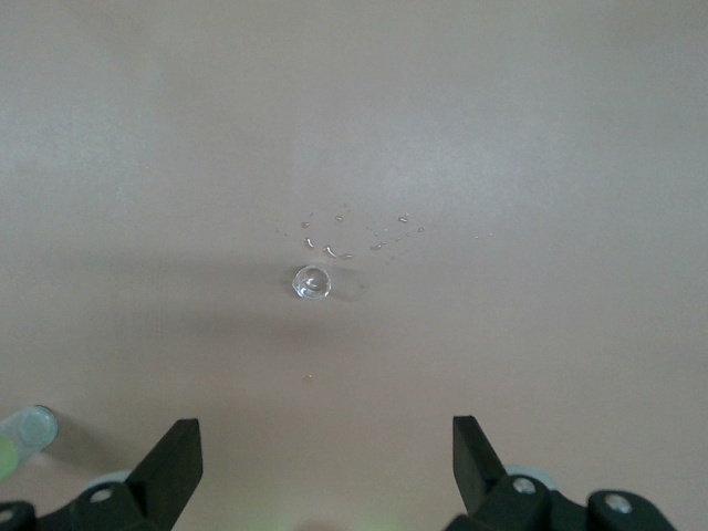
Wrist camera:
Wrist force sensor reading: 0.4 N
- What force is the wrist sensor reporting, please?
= 0.4 N
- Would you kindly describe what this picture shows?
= A small, clear, round object sits near some droplets on a plain greyish-beige surface, with black gripper fingers at the bottom and part of a translucent, green-tinged cylindrical object at the left edge.
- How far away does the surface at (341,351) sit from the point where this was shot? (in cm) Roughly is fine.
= 67
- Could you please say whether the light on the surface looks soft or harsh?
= The light looks soft, with faint, diffuse reflections on the surface.
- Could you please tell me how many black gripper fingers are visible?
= Two black gripper fingers are visible.
